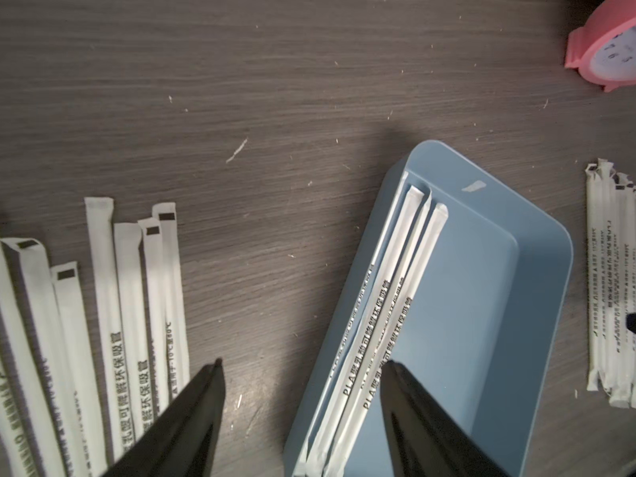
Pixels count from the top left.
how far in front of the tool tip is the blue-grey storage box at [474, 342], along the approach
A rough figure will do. 12 centimeters along the approach axis.
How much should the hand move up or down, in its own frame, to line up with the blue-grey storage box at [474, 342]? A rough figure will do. You'd move 11 centimeters down.
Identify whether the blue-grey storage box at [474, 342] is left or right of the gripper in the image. That's right.
